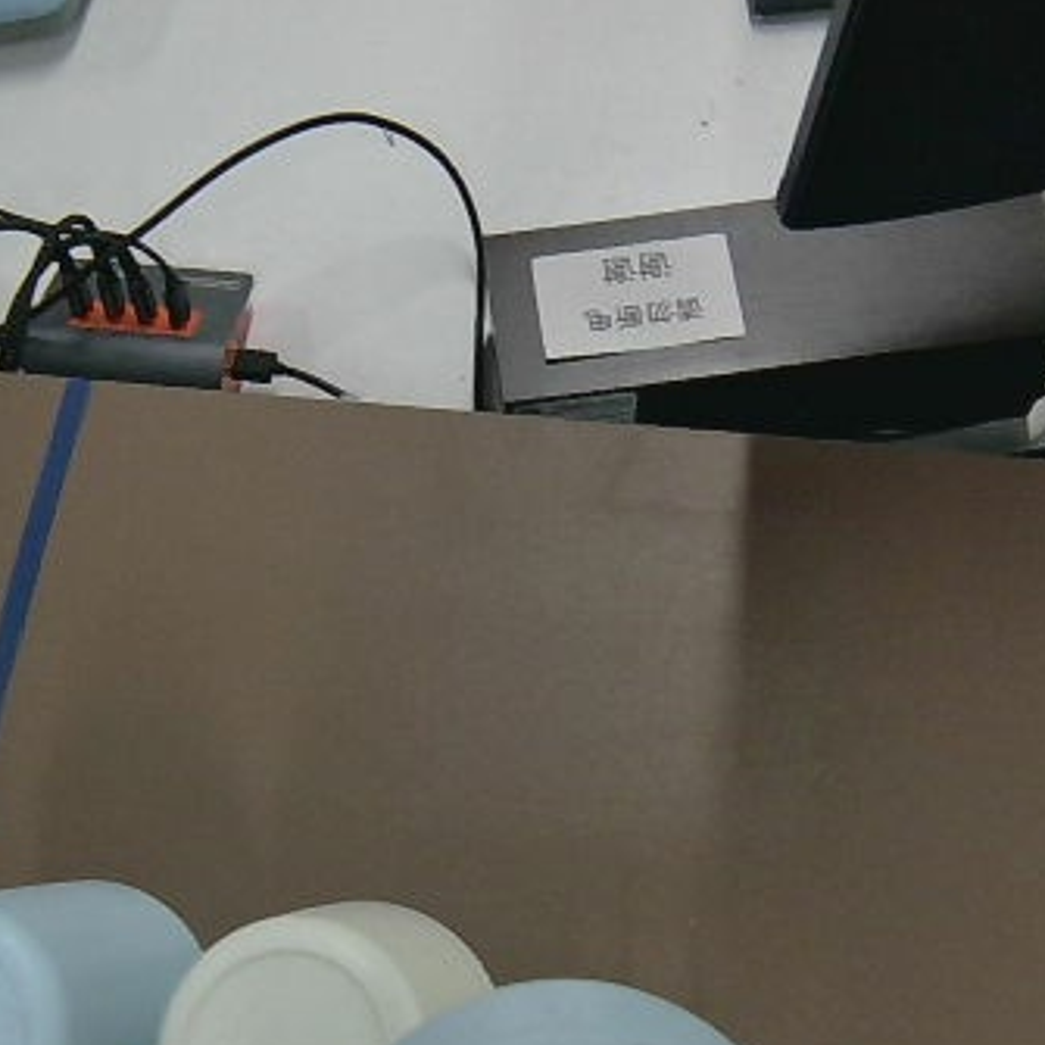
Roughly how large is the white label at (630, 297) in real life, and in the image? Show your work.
True size ~ 8.0 cm
Opposite edges: (537, 310), (735, 284)
Size in the image = sqrt((735 - 537)**2 + (310 - 284)**2) = 200 px
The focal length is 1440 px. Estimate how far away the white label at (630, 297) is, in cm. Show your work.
Distance = focal length * true size / size in the image = 1440 * 8.0 / 200 = 57.6 cm
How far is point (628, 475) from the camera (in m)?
0.516
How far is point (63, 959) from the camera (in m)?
0.314
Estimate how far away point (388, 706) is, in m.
0.492
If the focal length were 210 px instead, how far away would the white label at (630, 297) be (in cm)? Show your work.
Distance = focal length * true size / size in the image = 210 * 8.0 / 200 = 8.4 cm
